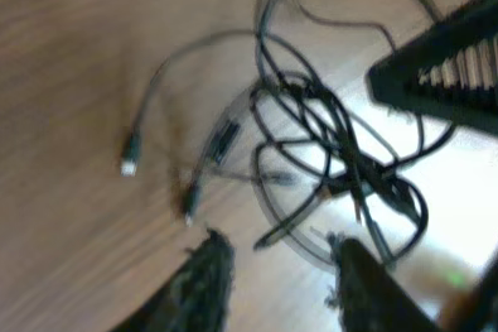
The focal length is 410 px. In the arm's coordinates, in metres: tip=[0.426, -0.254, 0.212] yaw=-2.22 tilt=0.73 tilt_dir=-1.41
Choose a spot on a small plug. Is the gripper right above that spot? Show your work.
Small plug: at (130, 157)
Where the gripper would land: (122, 170)
Gap right in the picture ≈ 0.004 m
Gap up in the picture ≈ 0.009 m
Picture right, in the arm's axes = (cos(yaw), sin(yaw)) = (cos(-2.22), sin(-2.22)) = (-0.605, -0.797)
Picture up, in the arm's axes = (-sin(yaw), cos(yaw)) = (0.797, -0.605)
Move = gap right × picture right + gap up × picture up = 0.004 × (-0.605, -0.797) + 0.009 × (0.797, -0.605) = (0.005, -0.009) m
Goal = tip + move = (0.426, -0.254) + (0.005, -0.009) = (0.431, -0.263) m
Distance to move = √(0.005² + (-0.009)²) = 0.010 m
Lined up (within 0.02 m)? 0.010 < 0.02, so yes
